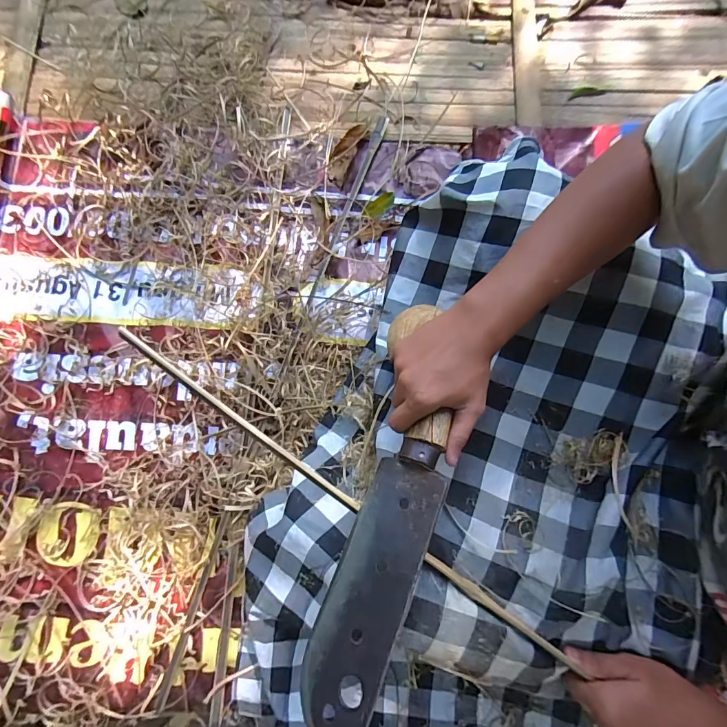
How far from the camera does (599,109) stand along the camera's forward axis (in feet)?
2.14

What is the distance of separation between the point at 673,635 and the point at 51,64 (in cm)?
118.0

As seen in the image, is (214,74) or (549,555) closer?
(549,555)

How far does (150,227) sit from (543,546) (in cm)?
67.8

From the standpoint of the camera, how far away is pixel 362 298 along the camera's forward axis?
588mm

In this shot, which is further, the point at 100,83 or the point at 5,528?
the point at 100,83

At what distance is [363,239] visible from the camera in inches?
23.65

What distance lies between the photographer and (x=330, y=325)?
1.892 ft

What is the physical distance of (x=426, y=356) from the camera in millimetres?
348

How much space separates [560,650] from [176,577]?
453 mm

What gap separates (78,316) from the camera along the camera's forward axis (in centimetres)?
58.9

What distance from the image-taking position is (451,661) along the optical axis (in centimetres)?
35.7

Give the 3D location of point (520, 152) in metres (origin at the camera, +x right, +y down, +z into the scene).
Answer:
(0.175, -0.235, 0.439)

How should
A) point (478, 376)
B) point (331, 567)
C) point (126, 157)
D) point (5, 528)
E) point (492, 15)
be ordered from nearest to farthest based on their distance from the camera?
point (478, 376) → point (331, 567) → point (5, 528) → point (126, 157) → point (492, 15)

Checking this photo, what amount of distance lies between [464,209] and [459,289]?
0.282 feet

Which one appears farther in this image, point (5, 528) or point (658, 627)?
point (5, 528)

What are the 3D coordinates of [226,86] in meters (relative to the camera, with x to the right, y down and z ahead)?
(-0.226, -0.459, 0.652)

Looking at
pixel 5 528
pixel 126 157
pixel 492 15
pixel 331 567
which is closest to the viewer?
pixel 331 567

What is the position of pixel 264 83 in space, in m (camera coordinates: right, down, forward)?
(-0.169, -0.479, 0.675)

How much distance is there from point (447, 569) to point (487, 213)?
35.4 centimetres

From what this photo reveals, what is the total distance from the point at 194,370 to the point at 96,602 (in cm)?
31.9

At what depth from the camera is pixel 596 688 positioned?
345mm

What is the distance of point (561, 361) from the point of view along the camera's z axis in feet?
1.38
